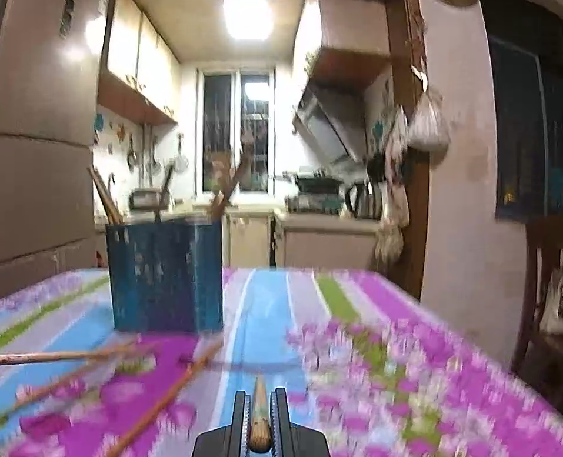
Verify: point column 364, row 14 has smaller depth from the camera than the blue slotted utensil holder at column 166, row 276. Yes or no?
no

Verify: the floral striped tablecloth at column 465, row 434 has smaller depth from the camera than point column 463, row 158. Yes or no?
yes

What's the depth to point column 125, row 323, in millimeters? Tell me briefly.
Point column 125, row 323 appears at a camera distance of 415 millimeters.

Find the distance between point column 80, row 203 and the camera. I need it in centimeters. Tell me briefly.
Measured from the camera, point column 80, row 203 is 114.9 centimeters away.

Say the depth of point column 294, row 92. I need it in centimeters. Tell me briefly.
From where the picture was taken, point column 294, row 92 is about 313.5 centimeters away.

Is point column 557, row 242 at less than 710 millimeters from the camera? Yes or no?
no

